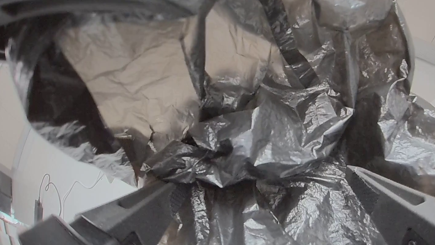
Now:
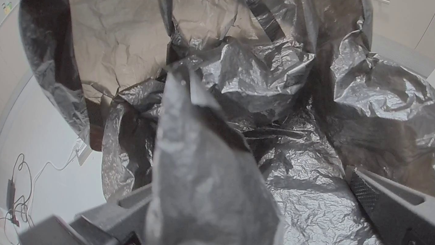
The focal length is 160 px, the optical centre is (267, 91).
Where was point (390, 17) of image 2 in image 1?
[405, 12]
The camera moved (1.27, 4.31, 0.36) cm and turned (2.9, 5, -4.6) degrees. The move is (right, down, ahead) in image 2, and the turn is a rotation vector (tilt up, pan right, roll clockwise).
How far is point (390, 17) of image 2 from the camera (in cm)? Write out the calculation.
Same point in image 1: (405, 12)
Lens distortion: too large to triangulate
Estimated depth ≈ 39.0 cm
